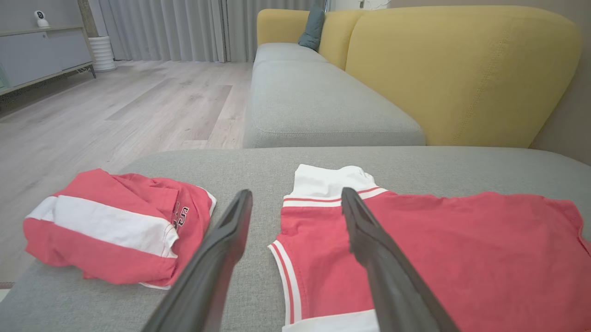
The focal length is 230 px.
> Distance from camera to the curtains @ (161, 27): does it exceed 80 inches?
yes
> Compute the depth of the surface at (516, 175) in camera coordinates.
~40.8 centimeters
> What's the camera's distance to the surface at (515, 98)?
~57.4 centimeters
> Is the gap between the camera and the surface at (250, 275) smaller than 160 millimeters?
no
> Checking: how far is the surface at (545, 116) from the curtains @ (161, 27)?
~404.6 centimeters
